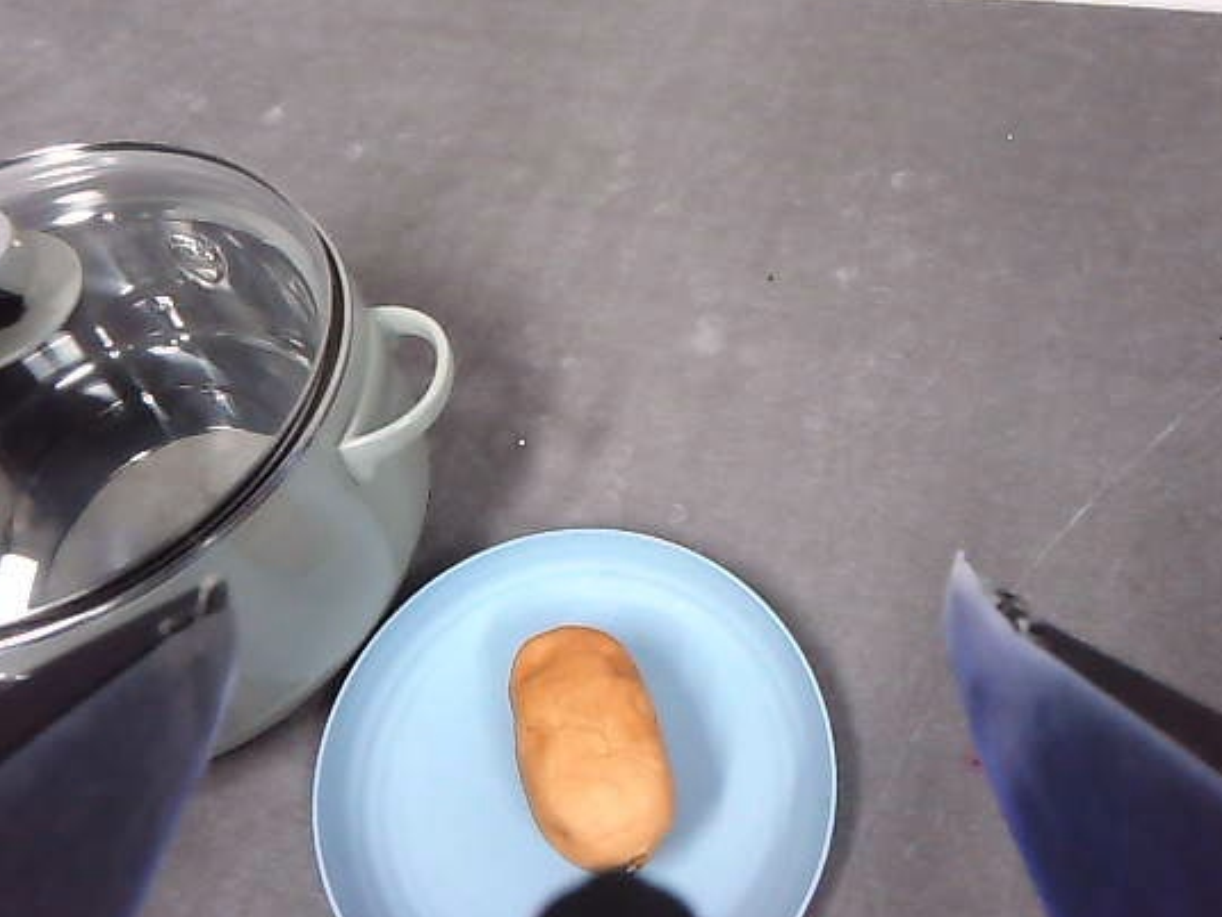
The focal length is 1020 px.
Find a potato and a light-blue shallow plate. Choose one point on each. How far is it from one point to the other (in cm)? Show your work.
Potato: pixel (589, 737), depth ≈ 36.8 cm
Light-blue shallow plate: pixel (436, 863), depth ≈ 39.9 cm
Offset in the image plane ≈ 8.3 cm
Depth offset = 39.9 − 36.8 = 3.1 cm
Distance = √(offset in the image plane² + depth offset²) = √(8.3² + 3.1²) = 8.9 cm
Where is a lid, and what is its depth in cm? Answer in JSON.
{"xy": [62, 452], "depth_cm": 49.6}
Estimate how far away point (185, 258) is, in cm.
47.3
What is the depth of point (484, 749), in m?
0.42
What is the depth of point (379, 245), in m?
0.63
